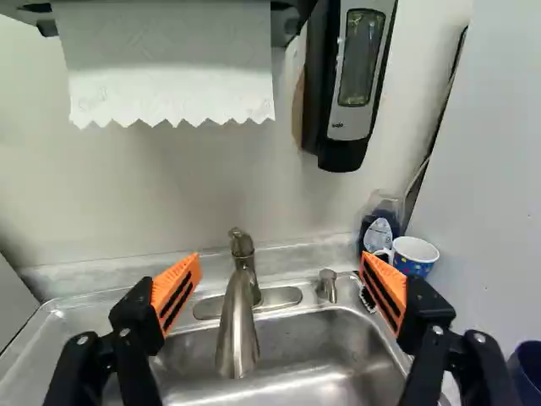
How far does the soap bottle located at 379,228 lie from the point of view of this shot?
It's 488 millimetres away.
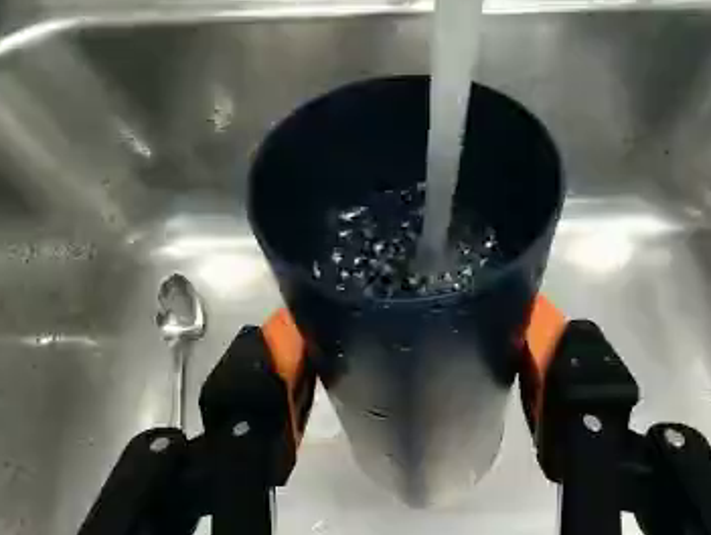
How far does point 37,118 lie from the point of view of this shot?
It's 306 millimetres away.
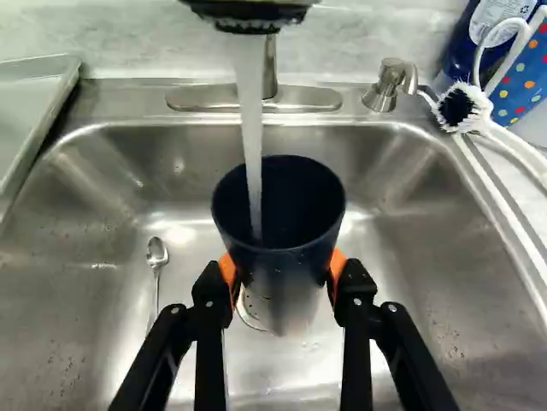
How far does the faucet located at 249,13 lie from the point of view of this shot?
It's 58 millimetres away.
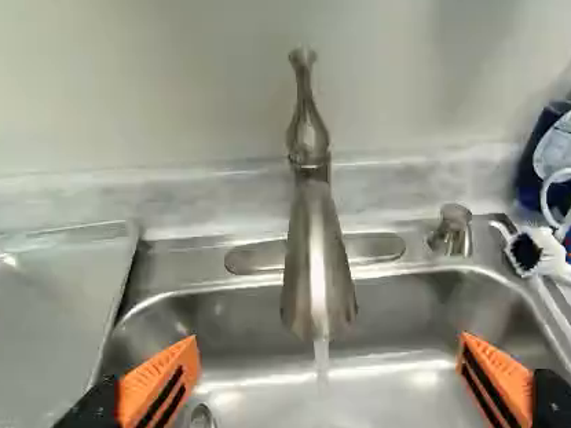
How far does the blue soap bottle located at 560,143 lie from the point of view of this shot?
It's 398 millimetres away.
